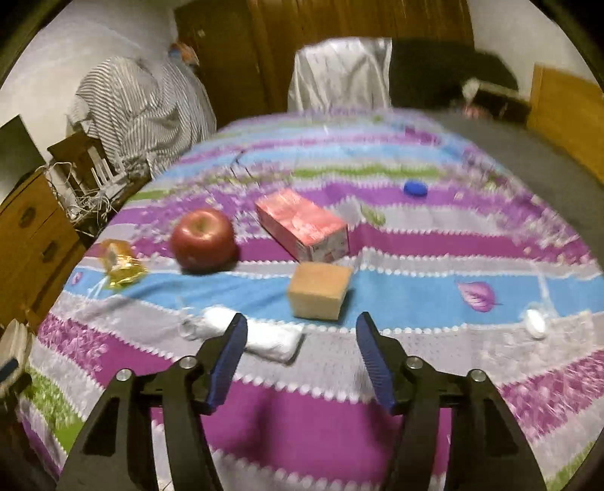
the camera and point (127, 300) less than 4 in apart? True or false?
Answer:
False
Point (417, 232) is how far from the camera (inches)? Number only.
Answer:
9.7
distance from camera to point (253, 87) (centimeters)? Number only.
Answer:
190.0
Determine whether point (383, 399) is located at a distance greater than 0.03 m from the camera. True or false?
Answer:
True
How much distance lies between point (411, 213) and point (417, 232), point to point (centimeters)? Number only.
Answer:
4.3
